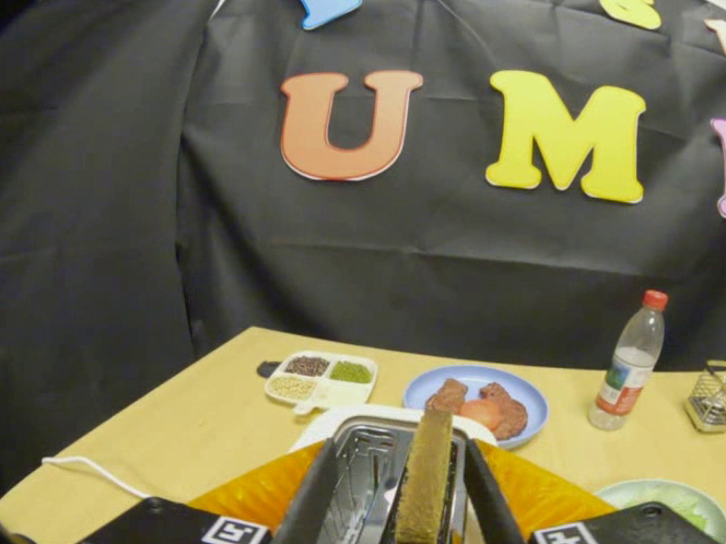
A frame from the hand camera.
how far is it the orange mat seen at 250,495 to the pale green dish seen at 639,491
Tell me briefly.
Just about 38.8 cm.
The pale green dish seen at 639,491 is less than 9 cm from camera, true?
no
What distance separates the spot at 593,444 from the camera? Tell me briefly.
Estimated at 34.5 cm.
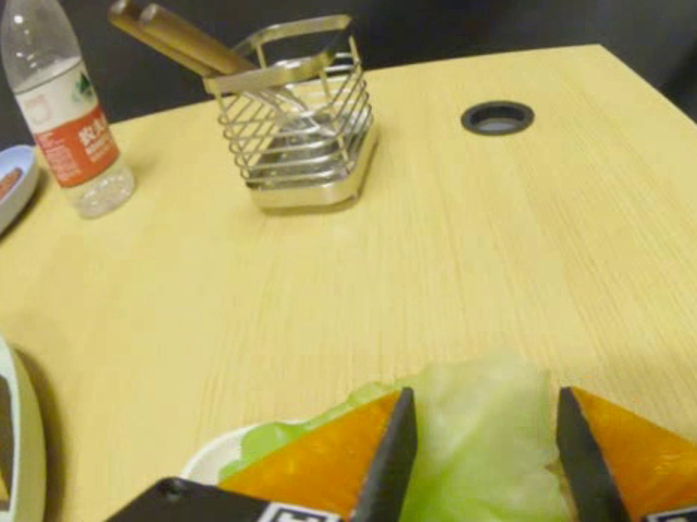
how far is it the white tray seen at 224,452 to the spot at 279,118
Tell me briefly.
Just about 23.4 cm.
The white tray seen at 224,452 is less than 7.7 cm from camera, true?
no
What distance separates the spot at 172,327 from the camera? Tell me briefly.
Estimated at 25.2 cm.
